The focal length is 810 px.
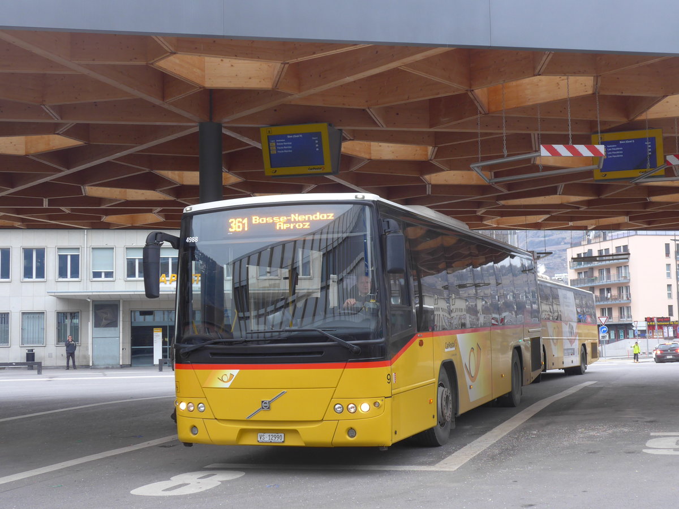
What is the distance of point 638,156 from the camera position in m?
15.8

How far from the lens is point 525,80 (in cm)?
1355

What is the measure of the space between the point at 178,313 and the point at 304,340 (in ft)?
5.15

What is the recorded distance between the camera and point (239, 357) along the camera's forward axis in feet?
28.3

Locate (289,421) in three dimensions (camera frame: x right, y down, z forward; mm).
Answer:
(-528, 1764, 8516)

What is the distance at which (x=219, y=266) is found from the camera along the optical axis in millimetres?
8883

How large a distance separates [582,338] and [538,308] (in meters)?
11.0

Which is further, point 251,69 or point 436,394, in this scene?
point 251,69

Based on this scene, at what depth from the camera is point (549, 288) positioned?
916 inches

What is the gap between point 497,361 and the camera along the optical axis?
13781 mm

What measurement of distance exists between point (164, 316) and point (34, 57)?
38411mm

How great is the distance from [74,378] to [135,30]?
96.6 feet

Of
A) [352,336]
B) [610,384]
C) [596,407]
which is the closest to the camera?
[352,336]

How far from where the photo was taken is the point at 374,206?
345 inches

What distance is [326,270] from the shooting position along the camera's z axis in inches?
335

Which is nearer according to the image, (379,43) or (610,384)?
(379,43)

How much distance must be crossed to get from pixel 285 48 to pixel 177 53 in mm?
1446

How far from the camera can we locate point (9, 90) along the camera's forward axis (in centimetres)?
1226

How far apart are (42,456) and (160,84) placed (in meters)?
5.79

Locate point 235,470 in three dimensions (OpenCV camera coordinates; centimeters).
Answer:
(-119, 247, 924)

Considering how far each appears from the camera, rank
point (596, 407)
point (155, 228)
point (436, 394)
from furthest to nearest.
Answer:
point (155, 228) → point (596, 407) → point (436, 394)

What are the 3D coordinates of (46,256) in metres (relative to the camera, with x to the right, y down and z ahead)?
(-17.27, 0.12, 47.62)

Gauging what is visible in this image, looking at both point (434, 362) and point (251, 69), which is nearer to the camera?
point (434, 362)
